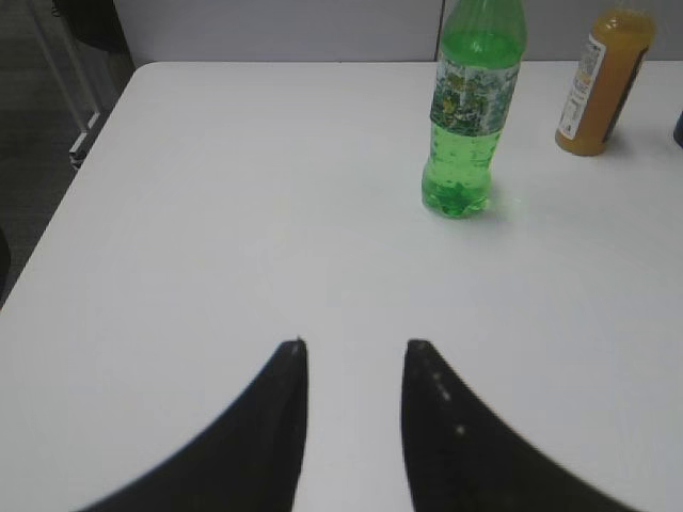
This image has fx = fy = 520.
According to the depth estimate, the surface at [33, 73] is 204 cm from the camera.
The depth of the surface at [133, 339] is 40 cm.
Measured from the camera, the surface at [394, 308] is 43 cm away.
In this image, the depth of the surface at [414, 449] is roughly 10 cm.
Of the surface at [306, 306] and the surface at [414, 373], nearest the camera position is the surface at [414, 373].
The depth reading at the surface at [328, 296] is 44 cm.
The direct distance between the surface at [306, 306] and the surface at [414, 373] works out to 33 cm.
